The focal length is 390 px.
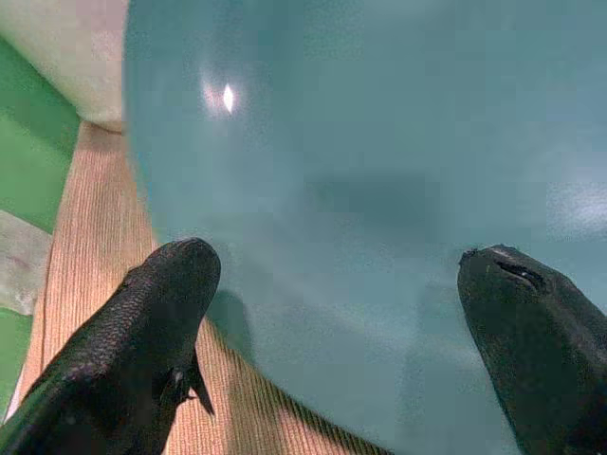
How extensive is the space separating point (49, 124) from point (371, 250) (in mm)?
218

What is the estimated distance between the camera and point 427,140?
0.400ft

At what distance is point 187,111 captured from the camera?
14.5 centimetres

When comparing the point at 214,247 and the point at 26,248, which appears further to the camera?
the point at 26,248

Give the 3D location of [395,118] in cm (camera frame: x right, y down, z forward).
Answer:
(2.9, -3.6, 12.8)

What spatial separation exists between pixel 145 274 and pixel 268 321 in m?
0.043

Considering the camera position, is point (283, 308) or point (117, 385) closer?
point (117, 385)

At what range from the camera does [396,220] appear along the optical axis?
117 mm

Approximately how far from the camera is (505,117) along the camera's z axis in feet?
0.379

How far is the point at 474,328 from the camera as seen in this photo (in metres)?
0.089

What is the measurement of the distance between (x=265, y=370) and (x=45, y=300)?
135 millimetres

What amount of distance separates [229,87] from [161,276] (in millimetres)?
91

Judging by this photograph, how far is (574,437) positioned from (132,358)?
0.074 metres

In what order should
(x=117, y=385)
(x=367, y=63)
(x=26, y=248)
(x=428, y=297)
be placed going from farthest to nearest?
(x=26, y=248) > (x=367, y=63) > (x=428, y=297) > (x=117, y=385)

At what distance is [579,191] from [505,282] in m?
0.043

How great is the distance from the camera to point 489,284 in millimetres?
88

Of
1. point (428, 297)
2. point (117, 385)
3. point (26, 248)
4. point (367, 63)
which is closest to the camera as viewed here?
point (117, 385)

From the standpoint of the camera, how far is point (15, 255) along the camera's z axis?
0.599ft

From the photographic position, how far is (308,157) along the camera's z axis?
133 millimetres

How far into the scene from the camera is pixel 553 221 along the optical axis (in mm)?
104

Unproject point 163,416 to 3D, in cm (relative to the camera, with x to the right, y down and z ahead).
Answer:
(-2.6, 3.5, 7.2)

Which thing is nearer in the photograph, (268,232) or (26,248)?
(268,232)

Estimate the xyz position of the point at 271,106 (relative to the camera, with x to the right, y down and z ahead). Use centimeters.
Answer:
(-1.3, -4.4, 14.2)
